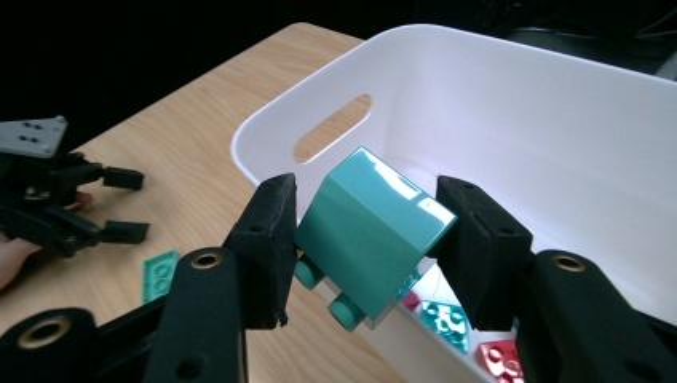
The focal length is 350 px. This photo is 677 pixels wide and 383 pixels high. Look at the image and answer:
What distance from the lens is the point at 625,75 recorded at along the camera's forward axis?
187 millimetres

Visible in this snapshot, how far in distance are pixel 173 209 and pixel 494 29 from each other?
1677 mm

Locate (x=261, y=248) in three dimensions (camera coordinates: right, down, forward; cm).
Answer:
(-1.6, 1.2, 7.3)

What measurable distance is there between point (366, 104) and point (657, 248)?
0.320 meters

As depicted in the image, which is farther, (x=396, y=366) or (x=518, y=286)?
(x=396, y=366)

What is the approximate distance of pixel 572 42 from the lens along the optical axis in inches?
61.72

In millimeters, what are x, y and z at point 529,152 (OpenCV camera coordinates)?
(142, -29, 256)

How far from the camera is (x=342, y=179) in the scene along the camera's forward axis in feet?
0.314

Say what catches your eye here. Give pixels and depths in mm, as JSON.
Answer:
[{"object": "teal brick", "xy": [368, 232], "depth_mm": 90}, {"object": "white bin", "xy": [511, 102], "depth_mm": 243}]

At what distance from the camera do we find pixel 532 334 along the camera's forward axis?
68mm

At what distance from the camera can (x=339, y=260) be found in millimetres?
93

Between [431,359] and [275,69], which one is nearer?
[431,359]

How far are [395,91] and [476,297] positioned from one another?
241mm

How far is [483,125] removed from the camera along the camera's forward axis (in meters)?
0.272

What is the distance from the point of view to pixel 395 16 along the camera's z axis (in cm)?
134.0

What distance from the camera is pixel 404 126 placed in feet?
1.038

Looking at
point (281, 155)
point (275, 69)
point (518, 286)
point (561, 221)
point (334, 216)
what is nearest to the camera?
point (518, 286)

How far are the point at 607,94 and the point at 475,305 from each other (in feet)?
0.625
